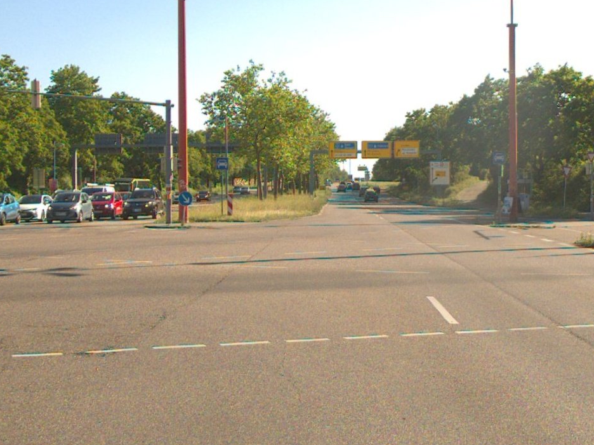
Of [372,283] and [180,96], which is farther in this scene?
[180,96]

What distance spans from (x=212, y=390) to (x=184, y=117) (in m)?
40.4

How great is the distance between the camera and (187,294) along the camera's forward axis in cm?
1554

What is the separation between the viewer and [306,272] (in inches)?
768

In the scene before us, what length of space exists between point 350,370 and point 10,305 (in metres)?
6.59

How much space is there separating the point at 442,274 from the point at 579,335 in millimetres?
7856

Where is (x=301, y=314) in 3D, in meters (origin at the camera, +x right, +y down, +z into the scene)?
(0.06, 1.11, 13.07)

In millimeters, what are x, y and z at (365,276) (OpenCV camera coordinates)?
(1257, 935, 18625)

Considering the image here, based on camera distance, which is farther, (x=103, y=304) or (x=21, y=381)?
(x=103, y=304)

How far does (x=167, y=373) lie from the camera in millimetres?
9101

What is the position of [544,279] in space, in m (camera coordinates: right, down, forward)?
(4.42, 0.97, 18.19)

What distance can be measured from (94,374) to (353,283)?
28.7 feet

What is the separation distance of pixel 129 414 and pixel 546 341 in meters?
5.17

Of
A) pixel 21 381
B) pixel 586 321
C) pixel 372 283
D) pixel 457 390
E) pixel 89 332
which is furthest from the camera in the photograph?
pixel 372 283

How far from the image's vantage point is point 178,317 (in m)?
12.8

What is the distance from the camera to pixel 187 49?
48068mm

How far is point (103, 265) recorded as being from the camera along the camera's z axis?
21.0 meters

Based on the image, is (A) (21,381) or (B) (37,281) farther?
(B) (37,281)

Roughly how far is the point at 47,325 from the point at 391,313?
14.0ft

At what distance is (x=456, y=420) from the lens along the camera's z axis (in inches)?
281

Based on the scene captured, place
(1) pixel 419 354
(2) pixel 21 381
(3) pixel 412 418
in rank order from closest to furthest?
1. (3) pixel 412 418
2. (2) pixel 21 381
3. (1) pixel 419 354

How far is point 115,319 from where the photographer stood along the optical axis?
41.3 ft

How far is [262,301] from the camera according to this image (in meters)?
14.5
